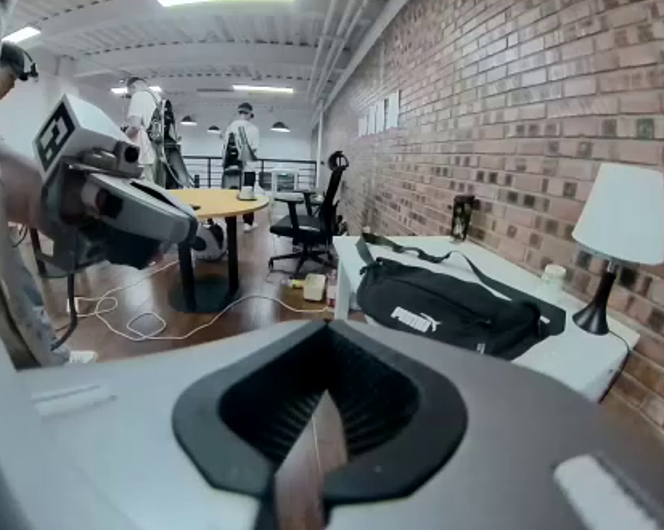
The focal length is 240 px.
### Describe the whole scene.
The room has a wooden floor, a white ceiling with bright lights, and a brick wall along the right side. A white table against the wall holds a black Puma bag and a lamp with a white shade, while a round wooden-topped table and a black office chair stand farther back. Another gripper-like device is held up on the left, and people wearing gear on their backs stand in the background.

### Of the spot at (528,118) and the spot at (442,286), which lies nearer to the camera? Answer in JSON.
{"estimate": "spot at (442,286)"}

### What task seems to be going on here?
Unclear; possibly recording data with hand-held grippers

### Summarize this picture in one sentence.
A wide-angle view from a gripper shows an indoor workspace with a brick wall, a white table holding a black bag and a lamp, and people standing around a round table in the background.

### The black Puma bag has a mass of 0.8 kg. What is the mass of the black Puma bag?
0.8 kg

